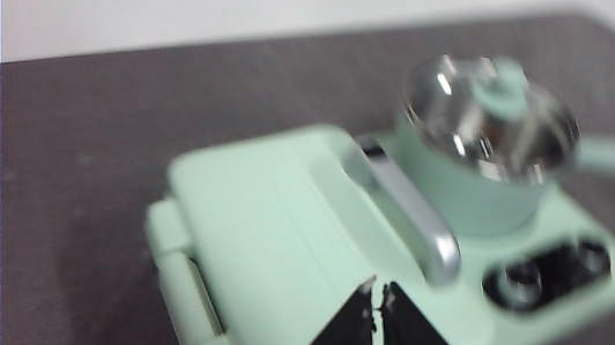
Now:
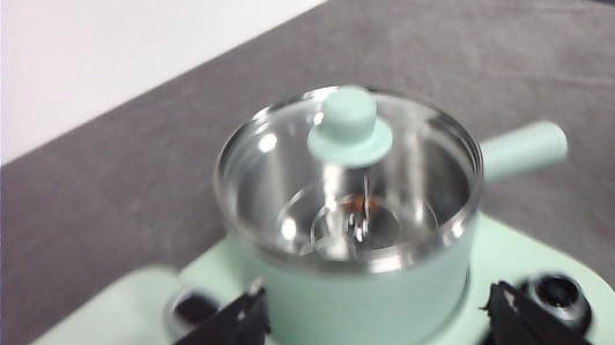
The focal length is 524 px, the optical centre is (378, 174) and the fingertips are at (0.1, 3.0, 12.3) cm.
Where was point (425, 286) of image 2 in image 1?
[507, 203]
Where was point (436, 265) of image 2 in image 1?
[519, 194]
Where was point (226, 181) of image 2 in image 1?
[411, 88]
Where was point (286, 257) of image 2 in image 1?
[436, 143]
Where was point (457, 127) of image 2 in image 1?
[571, 121]
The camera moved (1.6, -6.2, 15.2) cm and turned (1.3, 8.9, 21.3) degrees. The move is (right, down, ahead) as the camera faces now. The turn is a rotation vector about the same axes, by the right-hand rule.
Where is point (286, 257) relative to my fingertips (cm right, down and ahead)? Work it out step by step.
Same point in image 1: (436, 143)
Lens distortion: small
With the camera's turn undone = (436, 143) rotated by (-1.3, -8.9, -21.3) degrees = (343, 151)
Disparity in y = 151 - 257 = -106 px
Pixels from centre = 151 - 174 = -23 px
Depth = (focal length * move down - pixels from centre * move ahead) / disparity = (524 * (-6.2) - (-23) * 15.2) / (-106) = (-3248.8 - (-349.6)) / (-106) = -2899.2 / (-106) = 27.4 cm
Right of the camera = (x - centre x) * depth / focal length = (286 - 378) * 27.4 / 524 = -4.8 cm
Down from the camera = (y - centre y) * depth / focal length = (257 - 174) * 27.4 / 524 = 4.3 cm
Offset = (right, down, depth) - fingertips = (-4.8, 4.3, 27.4) - (0.1, 3.0, 12.3) = (-4.9, 1.3, 15.1) cm
Would closing now pinch that exact spot? no
